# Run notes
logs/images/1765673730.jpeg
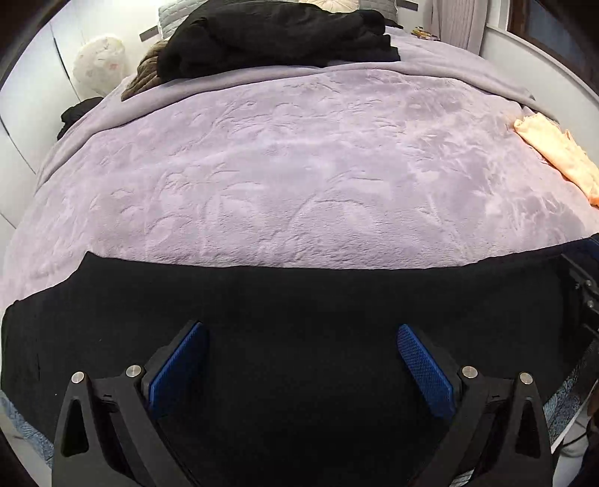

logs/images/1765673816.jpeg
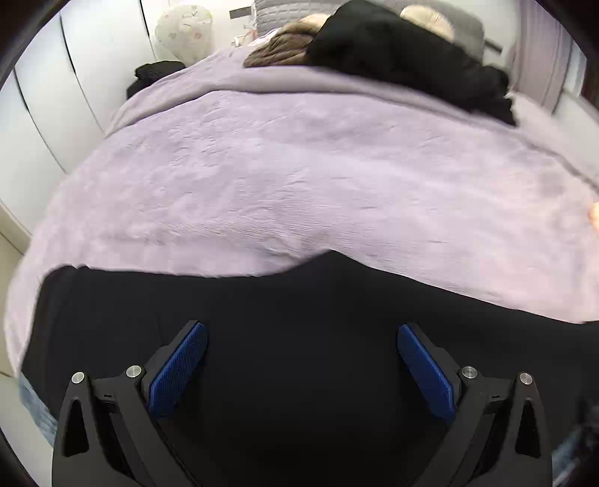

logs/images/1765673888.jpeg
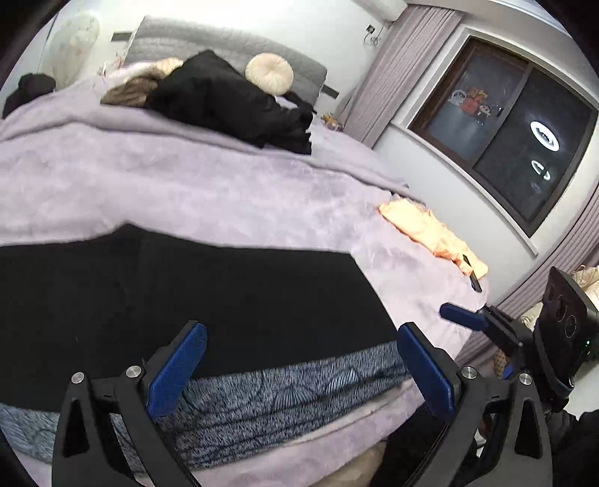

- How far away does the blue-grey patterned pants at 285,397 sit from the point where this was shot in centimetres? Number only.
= 15
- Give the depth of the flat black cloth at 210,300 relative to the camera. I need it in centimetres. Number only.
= 18
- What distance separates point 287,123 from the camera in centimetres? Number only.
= 54
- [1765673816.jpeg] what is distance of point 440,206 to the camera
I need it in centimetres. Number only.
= 16
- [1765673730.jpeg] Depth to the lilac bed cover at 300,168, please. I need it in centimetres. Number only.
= 17
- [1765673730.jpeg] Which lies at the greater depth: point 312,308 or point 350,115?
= point 350,115
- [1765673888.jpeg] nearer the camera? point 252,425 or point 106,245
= point 252,425
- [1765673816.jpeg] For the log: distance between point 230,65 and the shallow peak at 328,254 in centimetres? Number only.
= 54
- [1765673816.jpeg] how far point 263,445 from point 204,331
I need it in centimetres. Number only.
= 7
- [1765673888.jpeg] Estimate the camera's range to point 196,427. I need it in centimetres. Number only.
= 10
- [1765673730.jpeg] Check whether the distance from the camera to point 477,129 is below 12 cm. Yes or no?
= no
